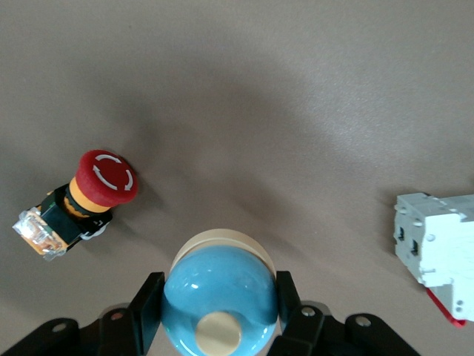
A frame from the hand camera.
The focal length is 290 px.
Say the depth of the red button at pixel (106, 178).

The camera is 16.7 centimetres from the red button at pixel (106, 178).

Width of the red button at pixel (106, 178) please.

I'd say 3.6 centimetres.

